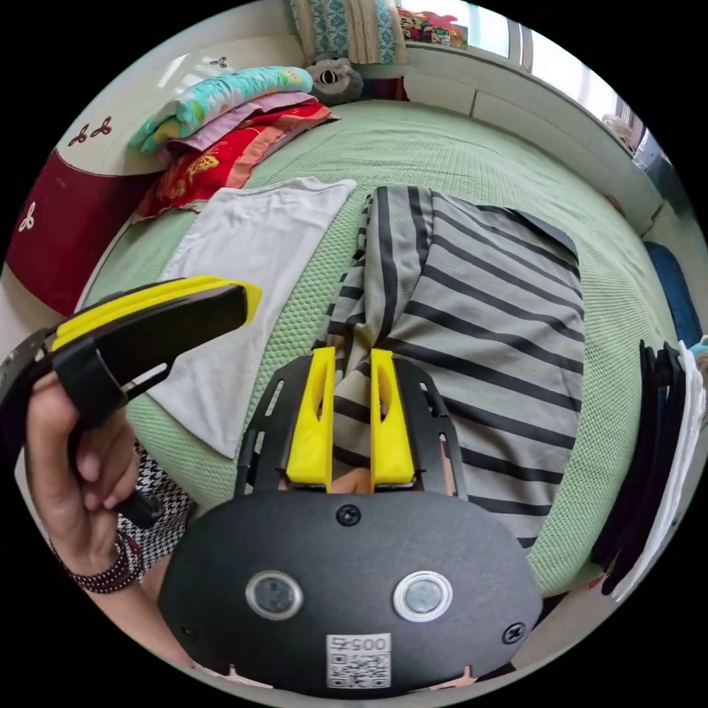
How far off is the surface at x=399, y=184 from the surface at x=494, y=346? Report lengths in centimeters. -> roughly 29.4 cm
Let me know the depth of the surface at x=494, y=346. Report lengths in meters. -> Maybe 0.153 m.
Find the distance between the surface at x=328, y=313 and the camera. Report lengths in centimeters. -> Looks like 19.3 cm.
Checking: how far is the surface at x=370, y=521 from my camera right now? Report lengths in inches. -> 1.7 in or so.
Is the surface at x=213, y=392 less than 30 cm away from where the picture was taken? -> Yes
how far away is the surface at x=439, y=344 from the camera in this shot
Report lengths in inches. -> I'd say 6.3 in.
